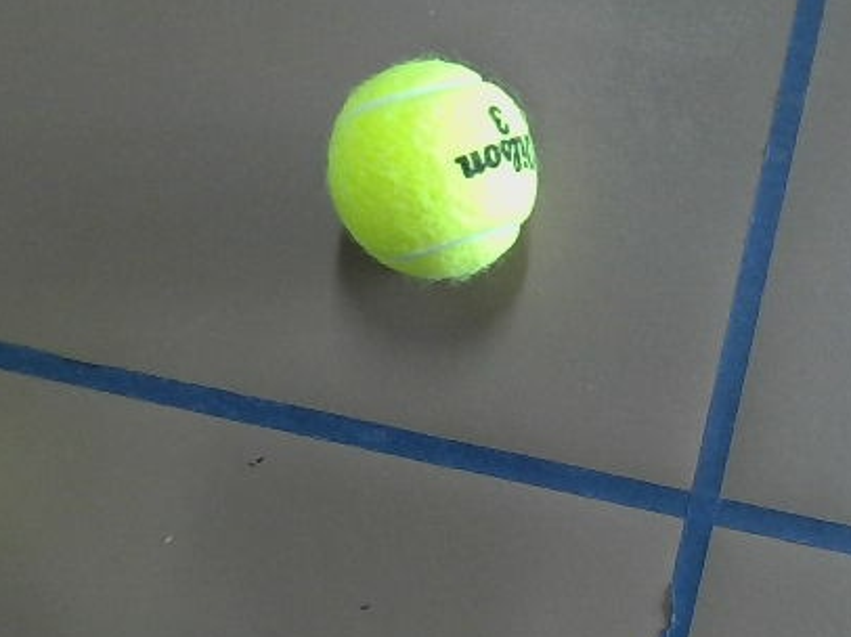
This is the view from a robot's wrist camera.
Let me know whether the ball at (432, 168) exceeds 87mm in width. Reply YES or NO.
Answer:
NO.
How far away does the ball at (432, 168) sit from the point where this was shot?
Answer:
Estimated at 28.9cm.
